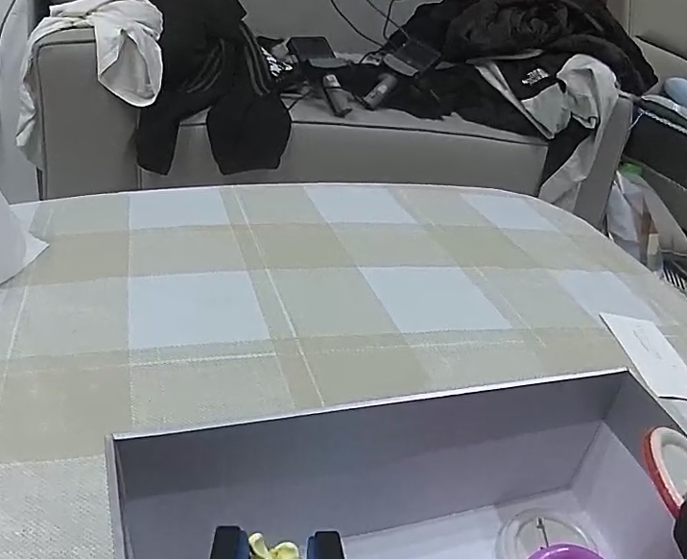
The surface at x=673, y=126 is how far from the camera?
181.3 cm
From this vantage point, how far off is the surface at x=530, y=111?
132.8 cm
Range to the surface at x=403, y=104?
127.8 cm
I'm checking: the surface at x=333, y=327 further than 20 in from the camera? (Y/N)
N
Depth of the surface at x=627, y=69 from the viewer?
136.1 cm
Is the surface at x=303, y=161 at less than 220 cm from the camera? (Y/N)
Y
